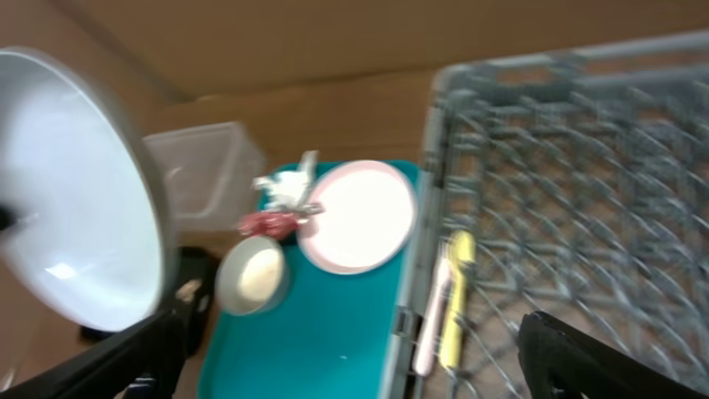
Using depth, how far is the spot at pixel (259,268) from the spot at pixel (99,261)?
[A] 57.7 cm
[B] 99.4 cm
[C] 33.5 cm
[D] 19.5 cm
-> [C] 33.5 cm
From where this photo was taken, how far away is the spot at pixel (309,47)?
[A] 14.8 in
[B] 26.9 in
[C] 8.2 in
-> [B] 26.9 in
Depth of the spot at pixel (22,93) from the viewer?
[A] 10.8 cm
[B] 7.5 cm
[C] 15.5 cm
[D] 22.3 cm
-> [D] 22.3 cm
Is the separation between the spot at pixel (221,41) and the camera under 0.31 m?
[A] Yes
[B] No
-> [B] No
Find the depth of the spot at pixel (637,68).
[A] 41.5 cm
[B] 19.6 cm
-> [A] 41.5 cm
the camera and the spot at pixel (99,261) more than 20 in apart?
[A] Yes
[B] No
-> [B] No
